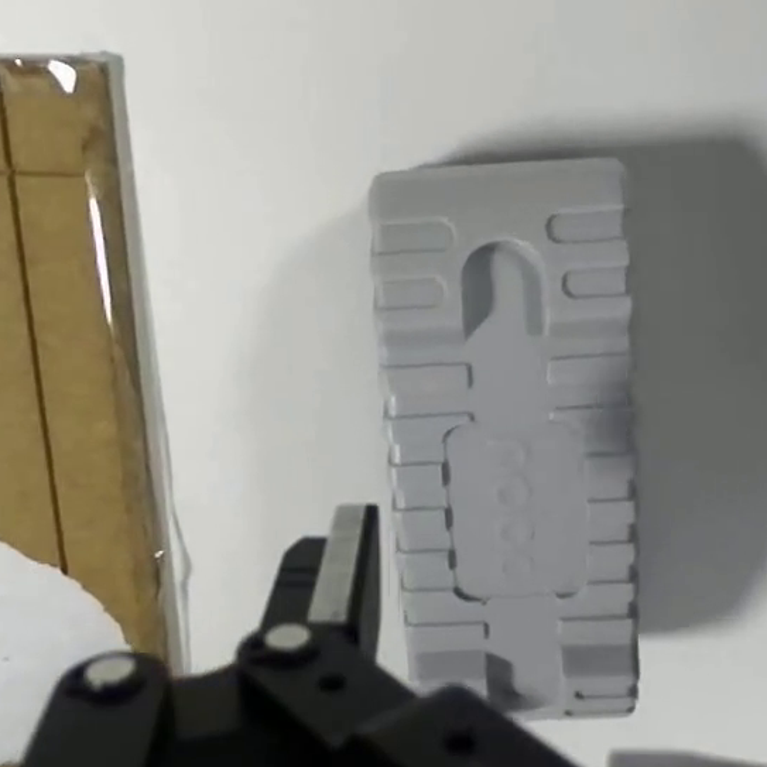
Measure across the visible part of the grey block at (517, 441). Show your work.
True span ≈ 4.8 cm
Edges: (388, 448), (630, 435)
Apparent span = √((630 − 388)² + (448 − 435)²) = 242 px
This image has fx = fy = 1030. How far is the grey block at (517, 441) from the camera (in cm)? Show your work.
Depth = focal length × true span ÷ apparent span = 1030 × 4.8 ÷ 242 = 20.4 cm
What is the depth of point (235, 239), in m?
0.253
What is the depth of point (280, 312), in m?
0.259
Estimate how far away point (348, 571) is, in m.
0.133
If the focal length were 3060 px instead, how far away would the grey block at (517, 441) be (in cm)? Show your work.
Depth = focal length × true span ÷ apparent span = 3060 × 4.8 ÷ 242 = 60.7 cm
